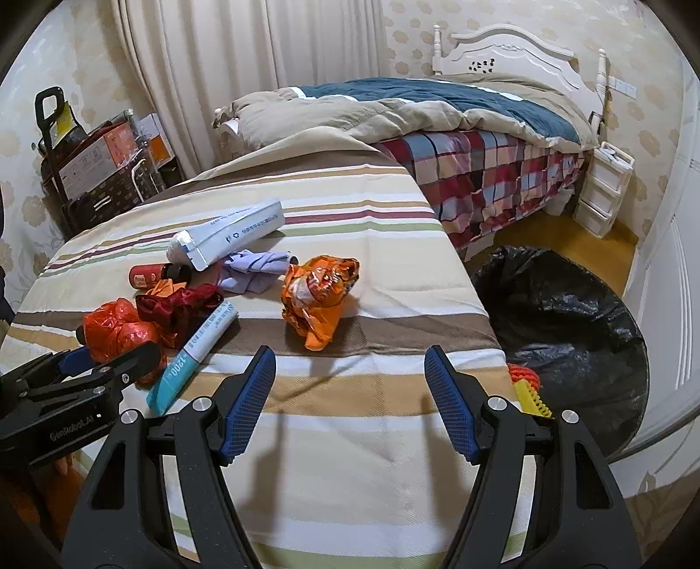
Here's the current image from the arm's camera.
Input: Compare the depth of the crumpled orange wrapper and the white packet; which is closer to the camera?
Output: The crumpled orange wrapper.
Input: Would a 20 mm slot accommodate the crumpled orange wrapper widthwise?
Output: No.
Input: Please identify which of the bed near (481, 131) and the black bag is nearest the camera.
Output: The black bag.
